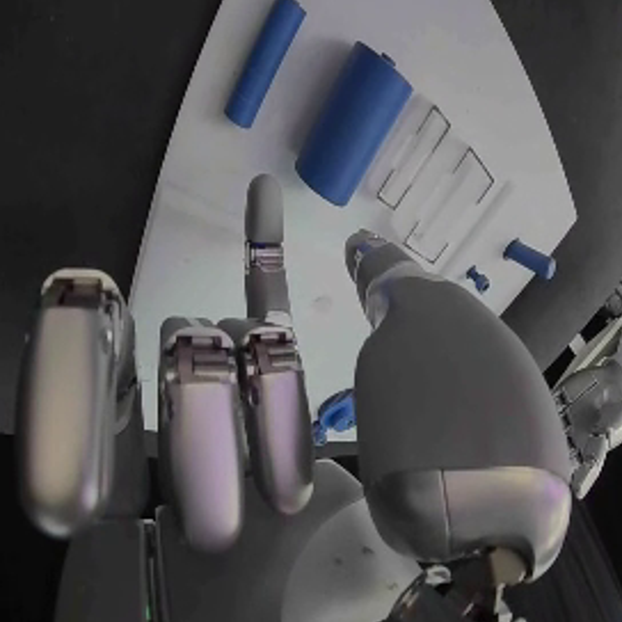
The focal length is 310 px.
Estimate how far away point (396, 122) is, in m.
0.17
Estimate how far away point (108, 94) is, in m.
0.12
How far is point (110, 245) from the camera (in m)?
0.16
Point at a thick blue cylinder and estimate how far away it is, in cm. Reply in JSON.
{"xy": [367, 94], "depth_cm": 12.2}
